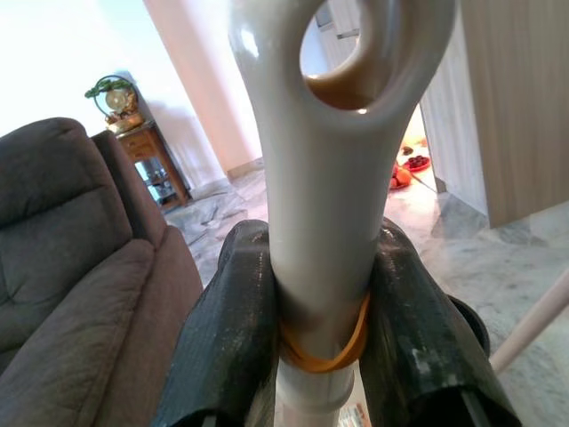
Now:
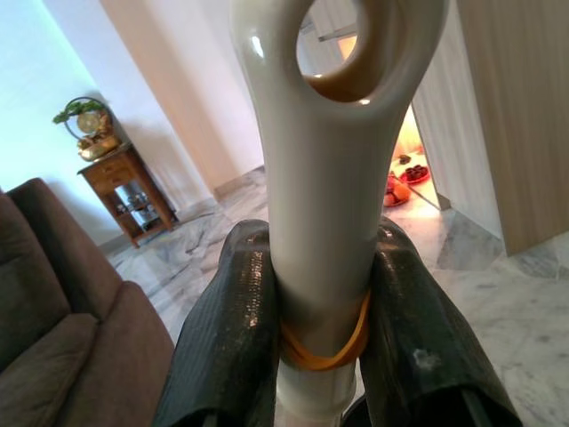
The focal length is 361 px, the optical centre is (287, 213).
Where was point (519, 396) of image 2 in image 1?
[489, 325]
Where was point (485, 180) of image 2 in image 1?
[476, 162]
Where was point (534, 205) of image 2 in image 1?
[514, 185]
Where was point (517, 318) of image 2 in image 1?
[493, 272]
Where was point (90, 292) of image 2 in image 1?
[148, 225]
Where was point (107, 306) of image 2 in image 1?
[159, 239]
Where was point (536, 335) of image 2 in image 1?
[506, 284]
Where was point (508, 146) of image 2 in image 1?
[496, 133]
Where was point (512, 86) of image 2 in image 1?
[502, 84]
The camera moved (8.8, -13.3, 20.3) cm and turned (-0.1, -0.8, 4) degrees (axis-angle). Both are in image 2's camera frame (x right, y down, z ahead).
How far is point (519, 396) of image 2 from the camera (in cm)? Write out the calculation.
In image 1: (489, 325)
Lens distortion: small
Without the rotation = (489, 325) rotated by (0.1, 0.8, -4) degrees = (503, 311)
Shift in y = 311 - 396 = -85 px
Pixels from centre = 311 - 213 = 98 px
Depth = (focal length * move down - pixels from centre * move ahead) / shift = (361 * (-13.3) - 98 * 20.3) / (-85) = (-4801.3 - 1989.4) / (-85) = -6790.7 / (-85) = 79.9 cm
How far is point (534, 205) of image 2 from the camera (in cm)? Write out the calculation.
In image 1: (514, 185)
Lens distortion: small
Without the rotation = (514, 185) rotated by (0.1, 0.8, -4) degrees = (519, 168)
Shift in y = 168 - 205 = -37 px
Pixels from centre = 168 - 213 = -45 px
Depth = (focal length * move down - pixels from centre * move ahead) / shift = (361 * (-13.3) - (-45) * 20.3) / (-37) = (-4801.3 - (-913.5)) / (-37) = -3887.8 / (-37) = 105.1 cm
